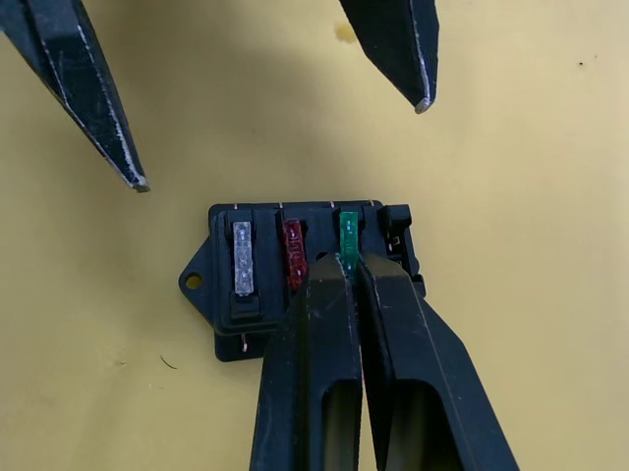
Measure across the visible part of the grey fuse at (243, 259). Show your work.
Physical size ≈ 2.4 cm
Edge pixels: (242, 222), (244, 295)
Size in the image = √((244 − 242)² + (295 − 222)²) = 73 px
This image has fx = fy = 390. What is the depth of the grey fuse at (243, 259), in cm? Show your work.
Distance = focal length × physical size ÷ size in the image = 390 × 2.4 ÷ 73 = 12.8 cm
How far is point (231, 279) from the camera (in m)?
0.121
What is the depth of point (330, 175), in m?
0.152
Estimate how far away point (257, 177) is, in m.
0.144
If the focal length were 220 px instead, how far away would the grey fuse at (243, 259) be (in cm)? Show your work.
Distance = focal length × physical size ÷ size in the image = 220 × 2.4 ÷ 73 = 7.2 cm
